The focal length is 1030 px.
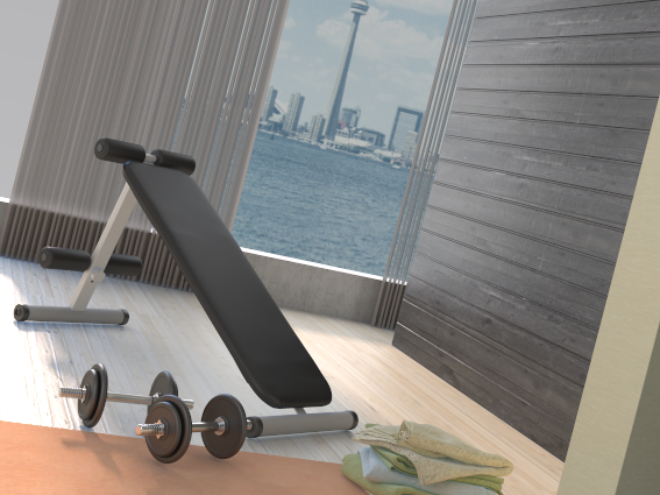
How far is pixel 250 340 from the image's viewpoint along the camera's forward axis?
3415 millimetres

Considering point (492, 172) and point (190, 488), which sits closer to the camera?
point (190, 488)

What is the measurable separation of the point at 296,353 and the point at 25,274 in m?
1.94

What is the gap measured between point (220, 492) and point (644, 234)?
1.24 metres

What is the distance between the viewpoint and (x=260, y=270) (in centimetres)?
574

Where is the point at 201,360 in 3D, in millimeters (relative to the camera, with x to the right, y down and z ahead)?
(-489, 432, 4057)

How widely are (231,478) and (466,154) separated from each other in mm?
2709

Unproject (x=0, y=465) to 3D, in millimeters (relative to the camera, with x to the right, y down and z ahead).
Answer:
(-760, 502, 2495)

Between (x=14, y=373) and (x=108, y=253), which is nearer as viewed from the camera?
(x=14, y=373)

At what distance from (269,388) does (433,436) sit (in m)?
0.63

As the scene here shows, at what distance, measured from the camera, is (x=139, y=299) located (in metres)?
5.00

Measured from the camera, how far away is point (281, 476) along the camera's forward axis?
2883 mm

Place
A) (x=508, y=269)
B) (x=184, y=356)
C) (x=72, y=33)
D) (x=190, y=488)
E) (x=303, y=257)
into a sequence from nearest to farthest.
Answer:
1. (x=190, y=488)
2. (x=184, y=356)
3. (x=508, y=269)
4. (x=72, y=33)
5. (x=303, y=257)

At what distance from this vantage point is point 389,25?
34.6 meters

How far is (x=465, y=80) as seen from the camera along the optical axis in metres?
5.27

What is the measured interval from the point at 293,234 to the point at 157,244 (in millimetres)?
30057

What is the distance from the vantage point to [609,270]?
377cm

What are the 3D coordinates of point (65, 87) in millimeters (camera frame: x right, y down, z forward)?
(-1304, -793, 5199)

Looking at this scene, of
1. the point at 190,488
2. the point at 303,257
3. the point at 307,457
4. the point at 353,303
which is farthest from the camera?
the point at 303,257

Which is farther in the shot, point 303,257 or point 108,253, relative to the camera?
point 303,257

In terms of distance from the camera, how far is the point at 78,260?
13.2ft

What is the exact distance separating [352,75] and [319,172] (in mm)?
3511

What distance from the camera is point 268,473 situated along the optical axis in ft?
9.47
